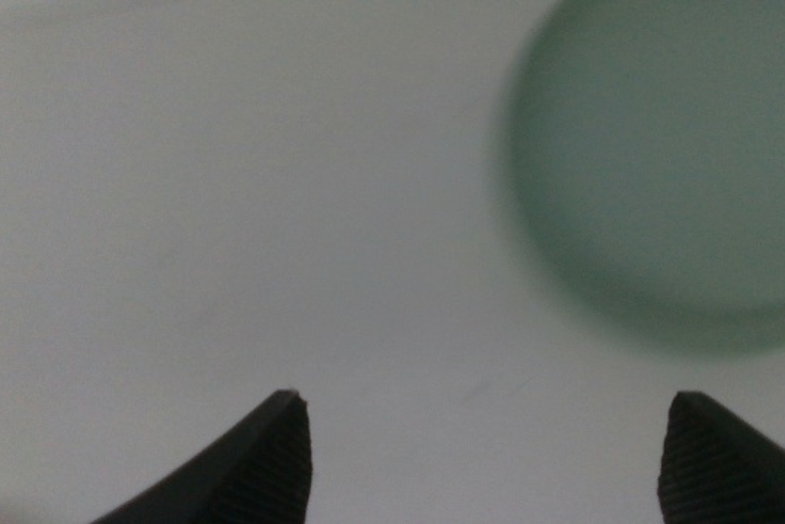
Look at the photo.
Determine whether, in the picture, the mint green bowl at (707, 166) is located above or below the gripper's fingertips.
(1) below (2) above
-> 2
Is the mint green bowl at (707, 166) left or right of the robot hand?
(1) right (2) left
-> 1
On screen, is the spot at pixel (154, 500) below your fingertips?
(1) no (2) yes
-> 2
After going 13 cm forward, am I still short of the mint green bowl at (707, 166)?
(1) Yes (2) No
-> 1
